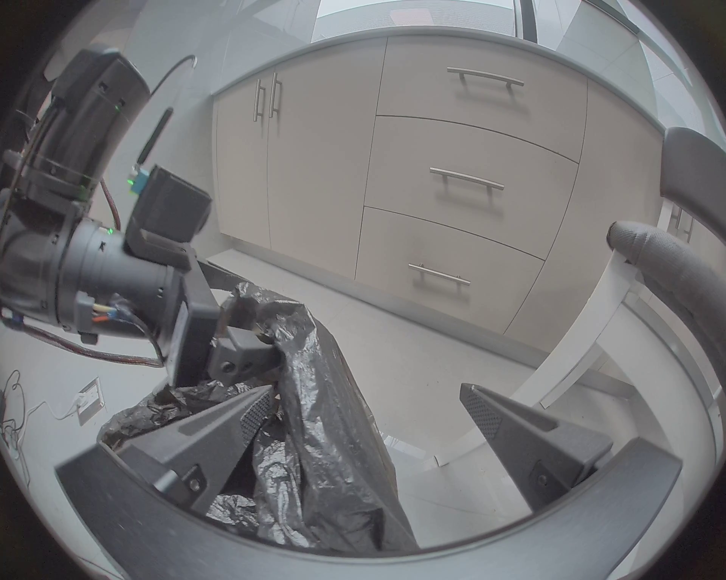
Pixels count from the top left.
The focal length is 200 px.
| nearest pick (the point at (x=498, y=351), the point at (x=501, y=240)) | The point at (x=501, y=240). |
| farther item, the point at (x=410, y=227) vs the point at (x=387, y=439) | The point at (x=410, y=227). |
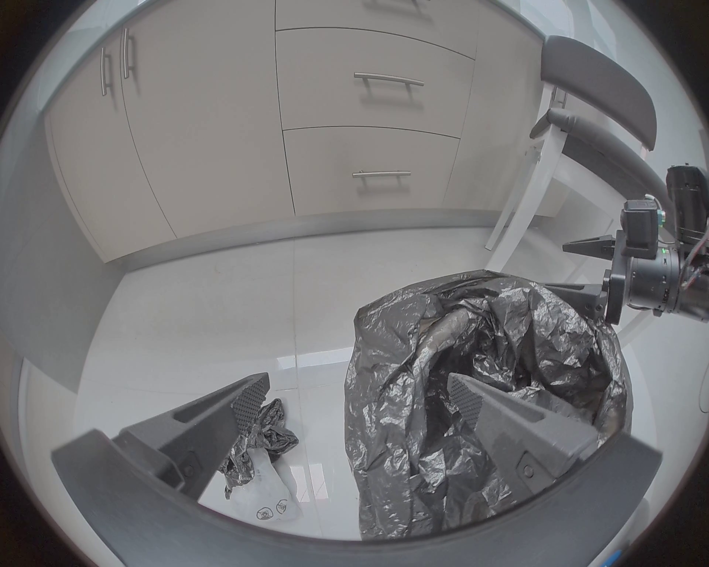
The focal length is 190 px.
| nearest pick (the point at (x=393, y=364), the point at (x=327, y=169)) | The point at (x=393, y=364). |
| farther item, the point at (x=215, y=285) vs the point at (x=416, y=237) | The point at (x=416, y=237). |
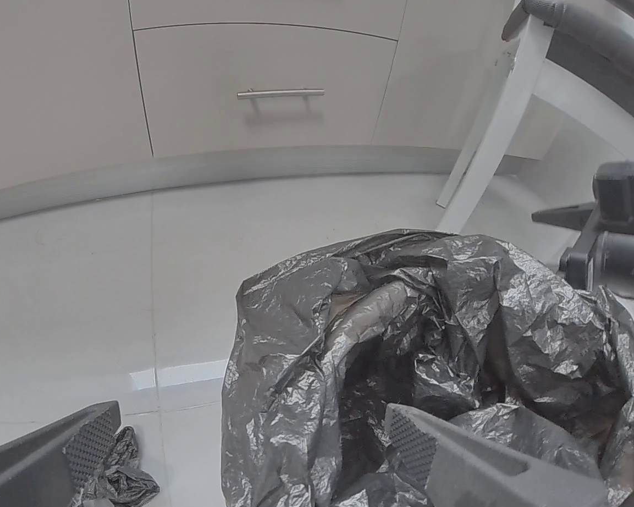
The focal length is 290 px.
| nearest pick (the point at (x=427, y=285), the point at (x=128, y=300)) | The point at (x=427, y=285). |
| farther item, the point at (x=210, y=187) vs the point at (x=192, y=259) | The point at (x=210, y=187). |
